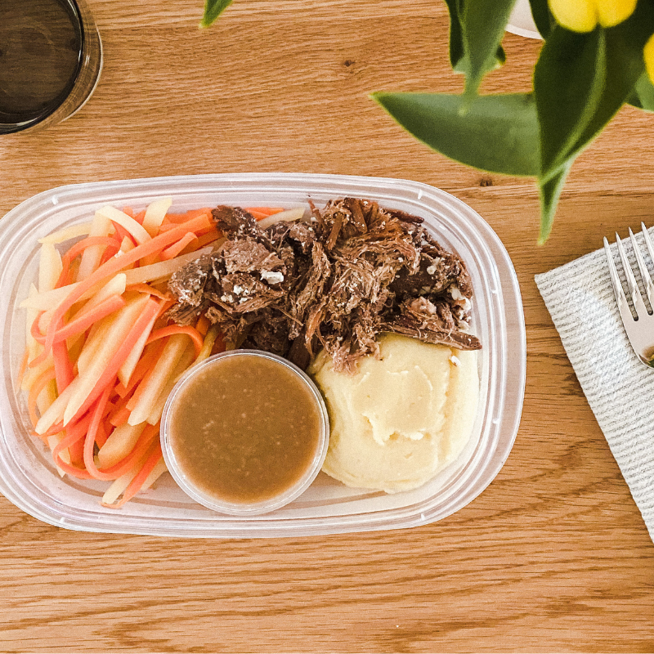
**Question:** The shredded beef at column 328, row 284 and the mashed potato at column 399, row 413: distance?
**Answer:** About 6.4 centimetres

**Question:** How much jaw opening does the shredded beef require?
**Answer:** About 7.2 centimetres

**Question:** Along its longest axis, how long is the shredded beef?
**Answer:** About 12.9 centimetres

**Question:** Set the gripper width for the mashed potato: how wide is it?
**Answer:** About 7.2 centimetres

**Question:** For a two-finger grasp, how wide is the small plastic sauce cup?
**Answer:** About 7.2 centimetres

